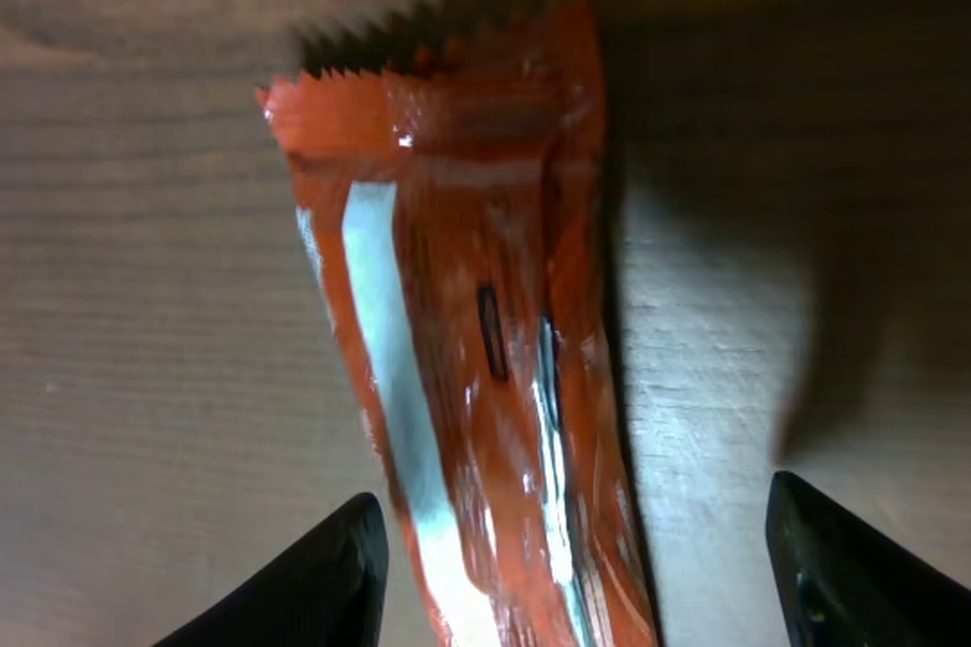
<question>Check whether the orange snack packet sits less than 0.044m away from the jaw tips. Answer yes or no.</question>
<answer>No.</answer>
